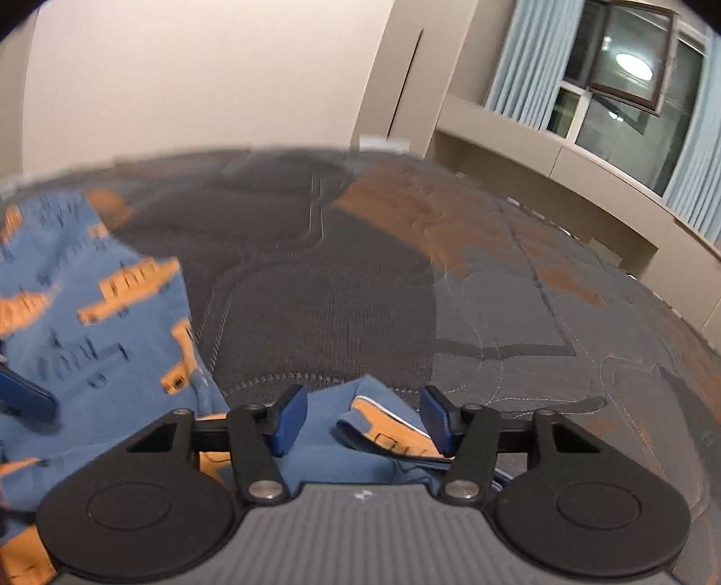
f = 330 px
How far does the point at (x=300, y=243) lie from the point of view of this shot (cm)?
About 37.3 cm
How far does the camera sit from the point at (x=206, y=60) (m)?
About 1.062 m
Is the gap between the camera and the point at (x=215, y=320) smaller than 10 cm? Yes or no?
No
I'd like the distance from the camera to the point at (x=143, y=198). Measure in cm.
About 36.8 cm
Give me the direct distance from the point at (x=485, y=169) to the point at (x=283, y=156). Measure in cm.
About 160.0 cm
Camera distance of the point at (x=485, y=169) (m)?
About 1.870 m
